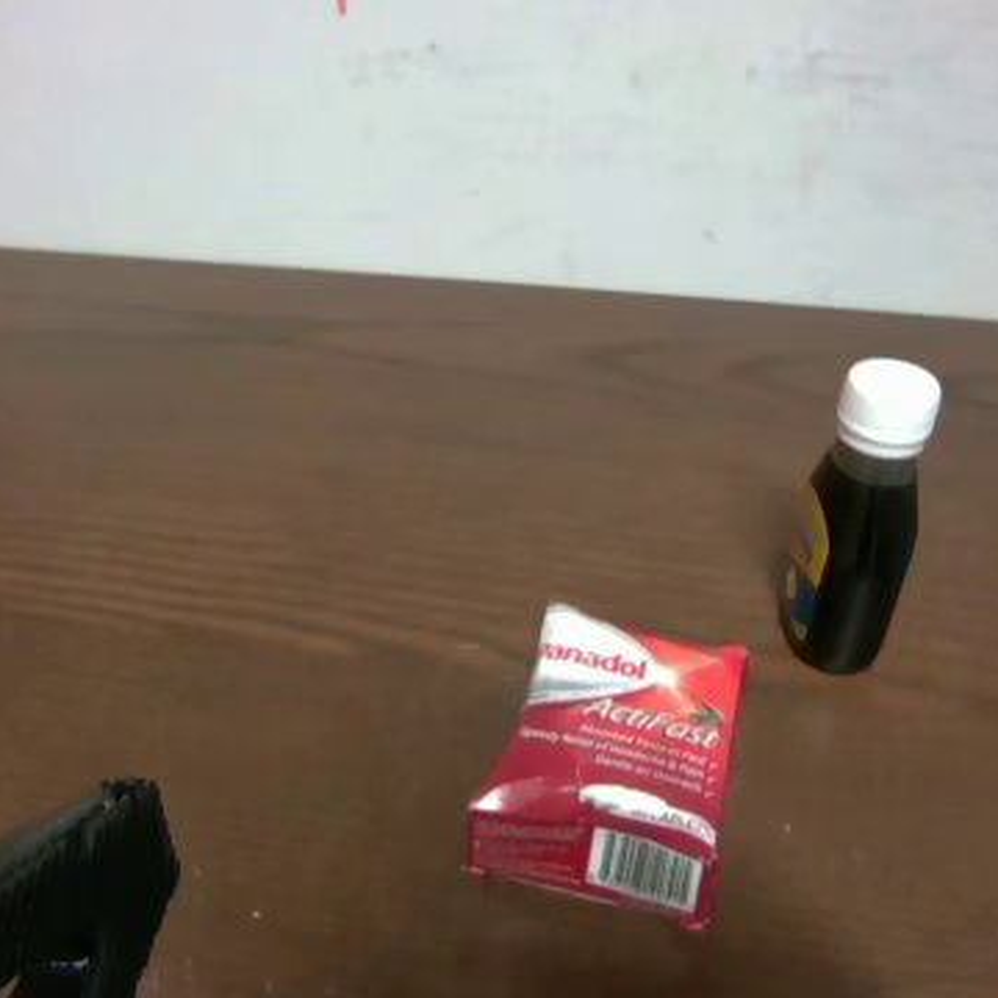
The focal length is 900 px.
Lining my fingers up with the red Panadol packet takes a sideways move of 7 mm right.
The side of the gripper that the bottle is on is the right.
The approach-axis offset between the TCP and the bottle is 187 mm.
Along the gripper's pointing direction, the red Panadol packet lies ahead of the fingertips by 109 mm.
